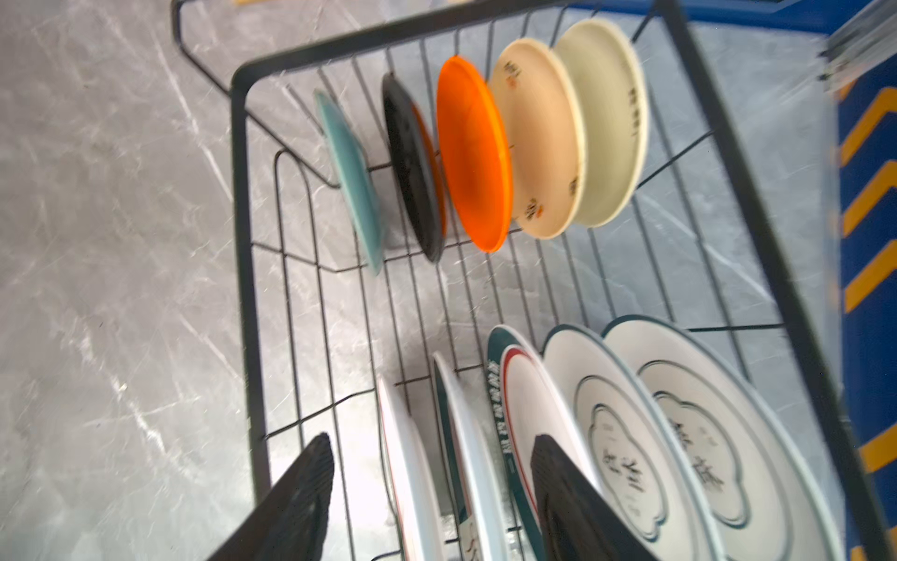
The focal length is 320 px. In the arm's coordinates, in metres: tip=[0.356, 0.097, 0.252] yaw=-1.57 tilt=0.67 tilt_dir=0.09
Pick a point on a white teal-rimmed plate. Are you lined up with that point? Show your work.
White teal-rimmed plate: pixel (767, 503)
Going straight down, the gripper lands at: (451, 373)
Error right in the image ≈ 0.175 m
Error up in the image ≈ -0.053 m
Image right, in the arm's axes = (cos(yaw), sin(yaw)) = (cos(-1.57), sin(-1.57)) = (0.001, -1.000)
Image up, in the arm's axes = (-sin(yaw), cos(yaw)) = (1.000, 0.001)
Move = error right × image right + error up × image up = 0.175 × (0.001, -1.000) + (-0.053) × (1.000, 0.001) = (-0.053, -0.175) m
Goal = tip + move = (0.356, 0.097) + (-0.053, -0.175) = (0.303, -0.078) m
Distance to move = √((-0.053)² + (-0.175)²) = 0.183 m
Lined up (within 0.02 m)? 0.183 ≥ 0.02, so no
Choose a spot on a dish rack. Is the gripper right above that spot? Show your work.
Dish rack: pixel (481, 298)
Going straight down, the gripper lands at: (451, 373)
Error right in the image ≈ 0.032 m
Error up in the image ≈ 0.071 m
Image right, in the arm's axes = (cos(yaw), sin(yaw)) = (cos(-1.57), sin(-1.57)) = (0.001, -1.000)
Image up, in the arm's axes = (-sin(yaw), cos(yaw)) = (1.000, 0.001)
Move = error right × image right + error up × image up = 0.032 × (0.001, -1.000) + 0.071 × (1.000, 0.001) = (0.071, -0.032) m
Goal = tip + move = (0.356, 0.097) + (0.071, -0.032) = (0.427, 0.065) m
Distance to move = √(0.071² + (-0.032)²) = 0.078 m
Lined up (within 0.02 m)? 0.078 ≥ 0.02, so no
